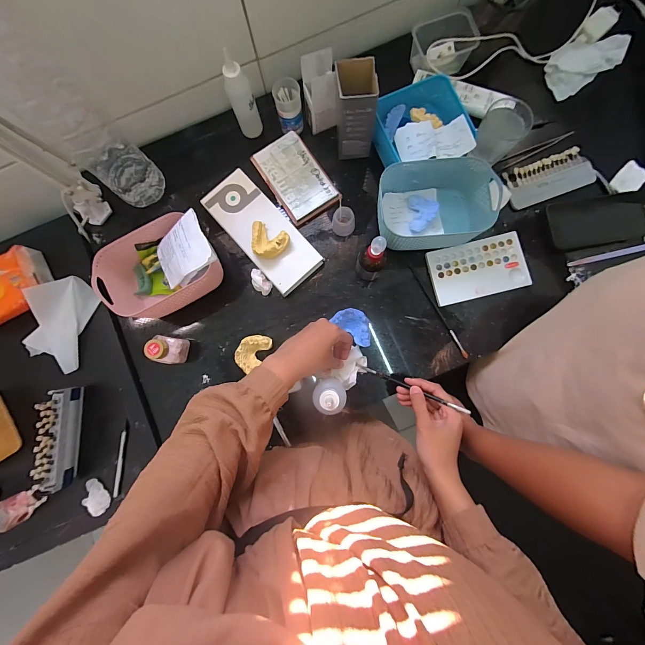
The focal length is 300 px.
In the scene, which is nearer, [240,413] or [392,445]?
[240,413]

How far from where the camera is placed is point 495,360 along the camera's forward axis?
0.514 m

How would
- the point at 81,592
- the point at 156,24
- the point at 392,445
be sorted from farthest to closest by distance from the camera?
the point at 156,24 → the point at 392,445 → the point at 81,592

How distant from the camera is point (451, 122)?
1.632ft

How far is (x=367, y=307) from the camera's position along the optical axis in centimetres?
52.5

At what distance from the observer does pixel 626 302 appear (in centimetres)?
32.3

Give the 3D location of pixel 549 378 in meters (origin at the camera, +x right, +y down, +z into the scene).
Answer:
(0.304, 0.075, 0.409)

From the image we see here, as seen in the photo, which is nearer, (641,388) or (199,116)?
(641,388)

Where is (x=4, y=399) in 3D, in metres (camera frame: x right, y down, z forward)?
(-0.661, 0.160, 0.633)

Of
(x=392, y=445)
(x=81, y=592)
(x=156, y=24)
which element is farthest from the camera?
(x=156, y=24)

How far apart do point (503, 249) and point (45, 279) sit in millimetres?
866

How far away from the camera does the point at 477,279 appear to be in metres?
0.513

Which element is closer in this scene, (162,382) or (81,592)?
(81,592)

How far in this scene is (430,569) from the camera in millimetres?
207

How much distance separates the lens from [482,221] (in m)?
0.489

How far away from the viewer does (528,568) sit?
0.328 m

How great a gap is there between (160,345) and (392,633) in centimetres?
43.0

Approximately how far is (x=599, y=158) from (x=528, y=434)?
746 millimetres

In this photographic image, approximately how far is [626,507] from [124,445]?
0.724 metres

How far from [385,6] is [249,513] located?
80.1 cm

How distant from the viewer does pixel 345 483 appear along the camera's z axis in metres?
0.363

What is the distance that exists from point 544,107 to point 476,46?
0.185 m

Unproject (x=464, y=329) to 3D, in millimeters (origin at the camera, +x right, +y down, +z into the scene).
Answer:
(239, 12, 512)
